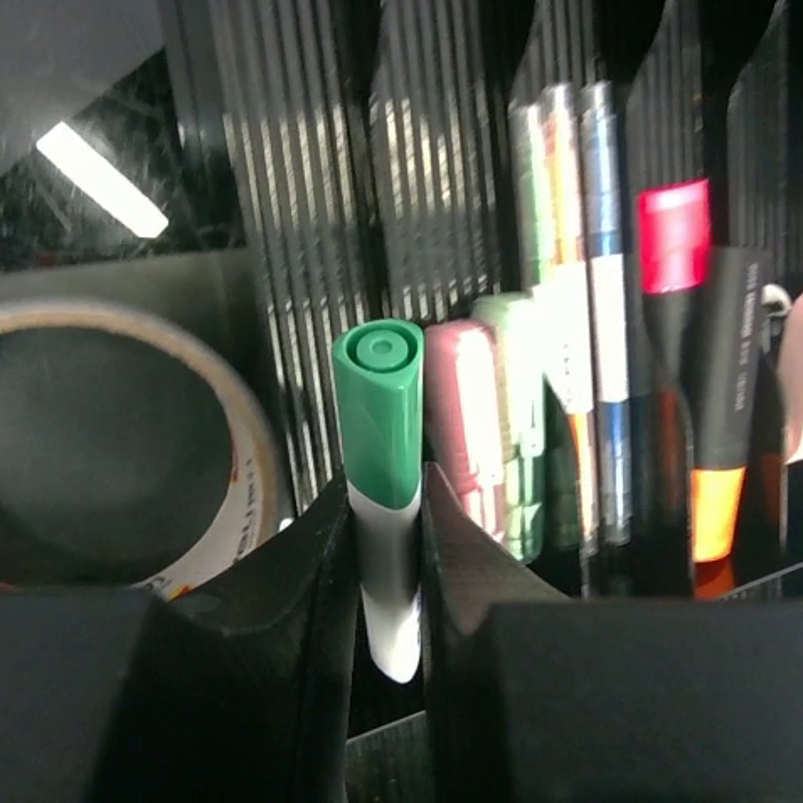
<question>Which thirds line could the pink cap at (674, 212) reach without crossing the centre of the frame: left or right?</question>
<answer>Right</answer>
<question>In 'from the camera, the pink cap at (674, 212) is on the ___ of the pink marker at (462, 361)', which option is correct, right or left?</question>
<answer>Right</answer>
<question>If someone viewed this photo upside down, would the pink marker at (462, 361) look higher than the pink cap at (674, 212) to them?</question>
<answer>Yes</answer>
<question>If a horizontal line sweeps down the photo from its top edge, which would it touch first, the pink marker at (462, 361) or the pink cap at (674, 212)?</question>
<answer>The pink cap</answer>
